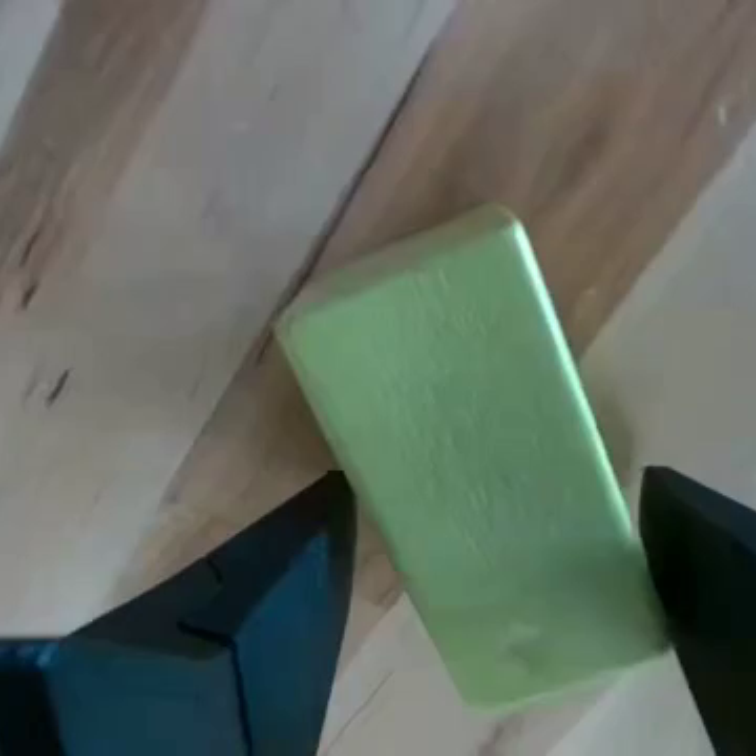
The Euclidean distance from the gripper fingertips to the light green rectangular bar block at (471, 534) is 20 mm.
